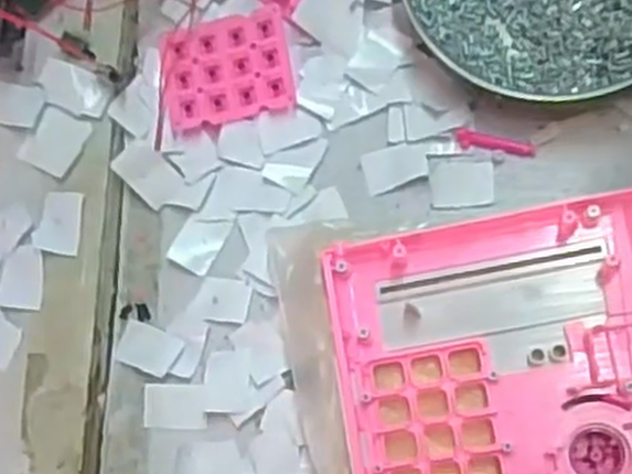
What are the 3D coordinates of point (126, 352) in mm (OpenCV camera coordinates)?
(-87, 54, 400)

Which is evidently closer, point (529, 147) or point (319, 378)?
point (319, 378)

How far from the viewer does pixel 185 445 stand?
379 mm

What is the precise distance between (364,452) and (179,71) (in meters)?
0.202

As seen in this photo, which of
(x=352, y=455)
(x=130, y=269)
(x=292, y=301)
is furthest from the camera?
(x=130, y=269)

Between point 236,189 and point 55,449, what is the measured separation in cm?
14.2

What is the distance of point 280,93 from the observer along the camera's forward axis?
413 millimetres

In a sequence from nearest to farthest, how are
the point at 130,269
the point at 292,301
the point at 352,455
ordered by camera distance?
the point at 352,455 < the point at 292,301 < the point at 130,269

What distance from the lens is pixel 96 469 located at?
385mm

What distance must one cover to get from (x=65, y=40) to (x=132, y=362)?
157mm

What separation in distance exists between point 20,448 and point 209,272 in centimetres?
11.4

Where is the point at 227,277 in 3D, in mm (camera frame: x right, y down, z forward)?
(-40, 19, 400)

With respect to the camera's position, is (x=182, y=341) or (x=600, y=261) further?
(x=182, y=341)

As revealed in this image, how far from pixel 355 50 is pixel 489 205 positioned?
0.096 metres

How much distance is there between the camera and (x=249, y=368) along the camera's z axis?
0.384 metres

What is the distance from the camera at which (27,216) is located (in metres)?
0.411

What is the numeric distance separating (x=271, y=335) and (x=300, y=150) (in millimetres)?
88

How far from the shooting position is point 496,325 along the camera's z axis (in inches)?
13.51

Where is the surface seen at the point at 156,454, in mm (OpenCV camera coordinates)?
(-72, 98, 385)

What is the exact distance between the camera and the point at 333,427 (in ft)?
1.112

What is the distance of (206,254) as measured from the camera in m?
0.404

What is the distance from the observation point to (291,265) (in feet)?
1.207

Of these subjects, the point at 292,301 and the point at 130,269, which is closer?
the point at 292,301
